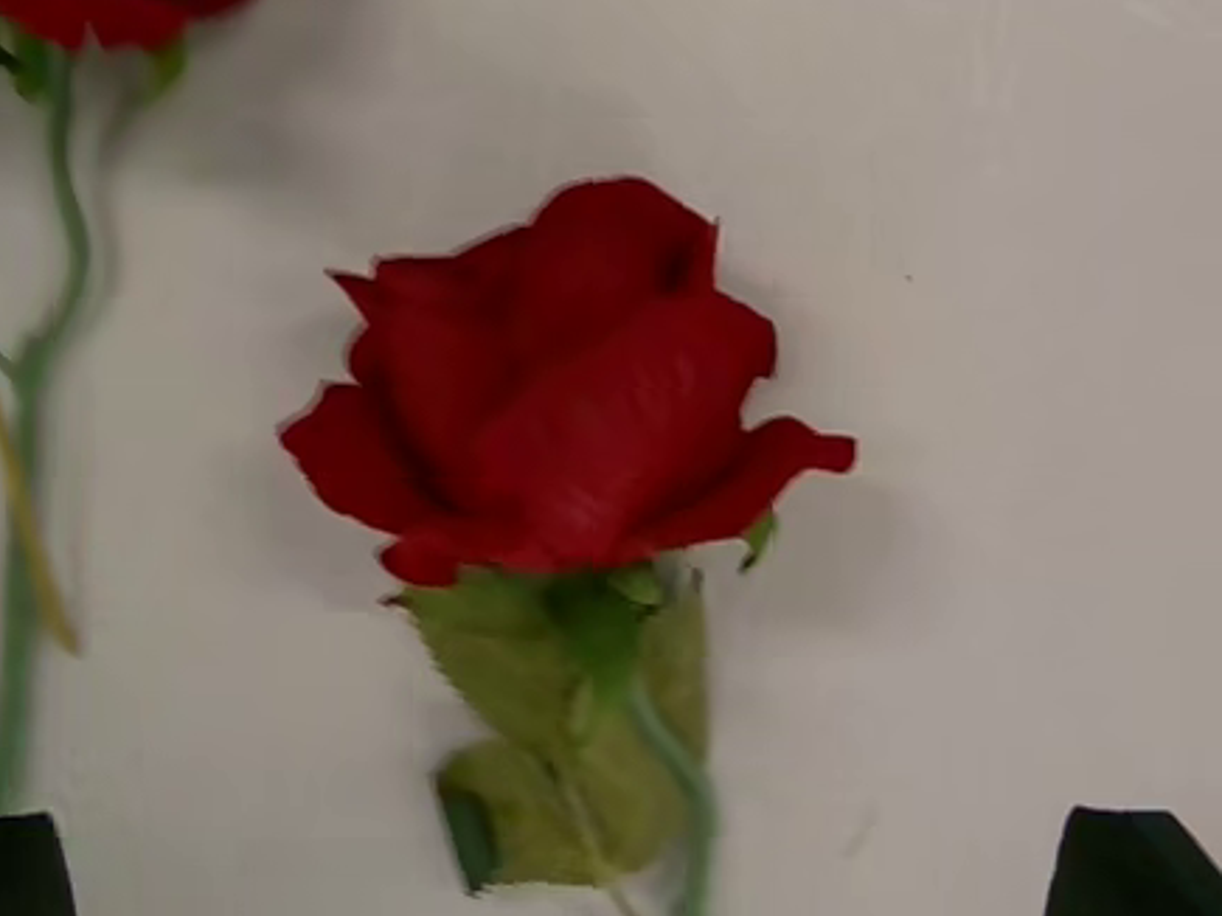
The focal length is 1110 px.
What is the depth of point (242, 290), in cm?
24.0
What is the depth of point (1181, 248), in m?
0.209
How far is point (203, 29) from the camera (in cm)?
24.2
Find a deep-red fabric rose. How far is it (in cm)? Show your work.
Location: (602, 375)
Edge pixels: (318, 492), (765, 318)
Apparent span = sqrt((765 - 318)^2 + (492 - 318)^2) = 480 px
Actual span ≈ 8.0 cm
Distance from the camera = focal length * actual span / apparent span = 1110 * 8.0 / 480 = 18.5 cm
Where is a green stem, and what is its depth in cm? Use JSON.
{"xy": [703, 813], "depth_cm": 22.3}
